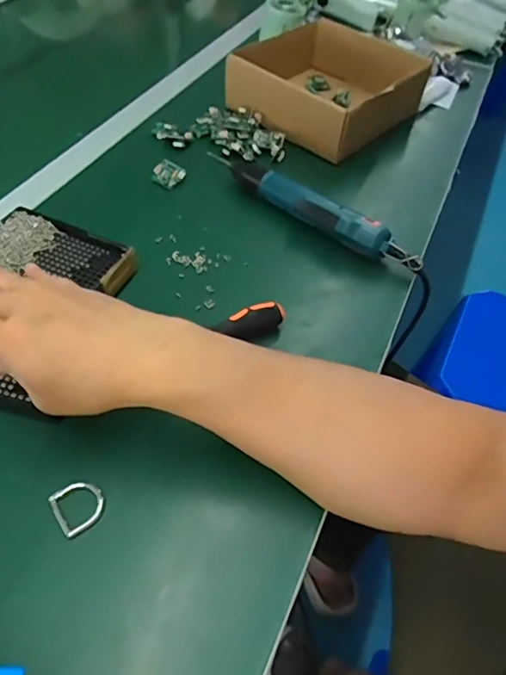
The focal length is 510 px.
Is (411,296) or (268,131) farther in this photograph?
(268,131)

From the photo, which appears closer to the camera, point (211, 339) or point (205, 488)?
point (211, 339)

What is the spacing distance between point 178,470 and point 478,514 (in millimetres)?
200

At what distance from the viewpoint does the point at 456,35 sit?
90.2 centimetres

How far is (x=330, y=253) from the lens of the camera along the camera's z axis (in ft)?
1.738

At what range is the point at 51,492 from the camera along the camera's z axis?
35.9 centimetres

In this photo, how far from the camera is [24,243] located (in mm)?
487

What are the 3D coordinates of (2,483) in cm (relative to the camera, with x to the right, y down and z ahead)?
(-17.6, 10.2, 35.8)

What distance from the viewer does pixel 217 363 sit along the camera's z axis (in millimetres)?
314

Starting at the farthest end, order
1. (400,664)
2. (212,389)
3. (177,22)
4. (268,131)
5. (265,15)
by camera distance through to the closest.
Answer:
(177,22)
(265,15)
(268,131)
(400,664)
(212,389)

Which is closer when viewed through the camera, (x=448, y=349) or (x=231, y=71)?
(x=231, y=71)

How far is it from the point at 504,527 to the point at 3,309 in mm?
351

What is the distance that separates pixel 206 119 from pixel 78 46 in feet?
2.907

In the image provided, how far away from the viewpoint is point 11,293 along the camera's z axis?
1.180 feet

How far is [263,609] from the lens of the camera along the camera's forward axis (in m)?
0.309

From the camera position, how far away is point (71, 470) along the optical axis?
36.9cm

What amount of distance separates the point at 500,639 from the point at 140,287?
1.466 feet

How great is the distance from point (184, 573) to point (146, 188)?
42.1cm

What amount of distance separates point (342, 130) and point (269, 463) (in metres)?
0.429

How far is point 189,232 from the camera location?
1.775ft

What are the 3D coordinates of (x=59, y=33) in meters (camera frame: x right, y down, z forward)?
(-0.461, -0.726, 1.222)

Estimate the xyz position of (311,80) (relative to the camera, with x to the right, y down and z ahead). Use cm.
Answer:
(8.7, -38.4, 76.6)

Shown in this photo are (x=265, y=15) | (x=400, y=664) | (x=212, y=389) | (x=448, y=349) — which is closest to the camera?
(x=212, y=389)
